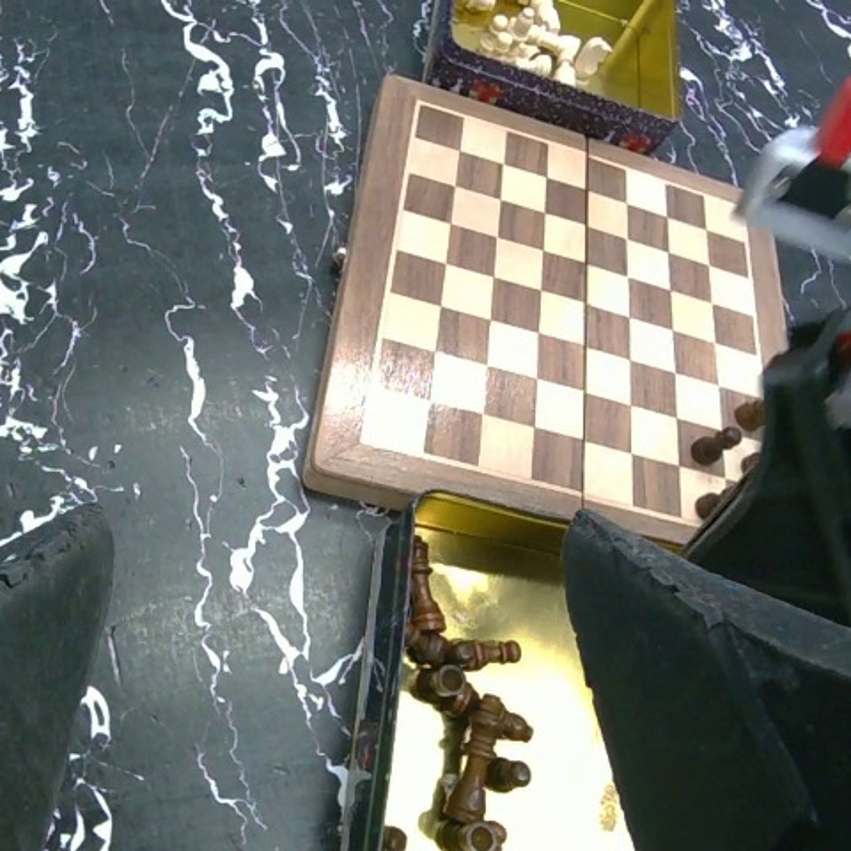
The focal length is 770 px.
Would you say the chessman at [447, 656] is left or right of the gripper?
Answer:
right
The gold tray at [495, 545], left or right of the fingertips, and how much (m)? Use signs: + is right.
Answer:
0.079
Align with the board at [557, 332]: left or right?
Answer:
right
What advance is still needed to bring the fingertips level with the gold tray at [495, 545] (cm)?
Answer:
12.9
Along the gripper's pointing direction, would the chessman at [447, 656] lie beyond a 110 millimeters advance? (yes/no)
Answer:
No
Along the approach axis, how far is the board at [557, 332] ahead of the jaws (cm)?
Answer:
24.5
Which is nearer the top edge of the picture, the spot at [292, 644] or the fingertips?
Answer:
The fingertips
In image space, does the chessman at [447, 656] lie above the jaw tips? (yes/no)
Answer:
No
